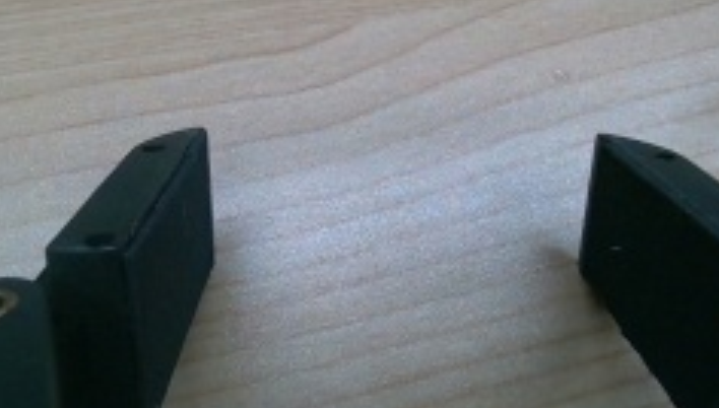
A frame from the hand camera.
Given 0.05 metres, is the surface at <708, 272> nearer the camera than that?
no
Relative to the camera, is the surface at <616, 86> farther off than the surface at <230, 321>?
yes
How far away from the viewer does the surface at <272, 31> sit in metres? Digits only.
0.13
Estimate how far from the lens the surface at <156, 156> is. (in metres) Digits only.
0.08
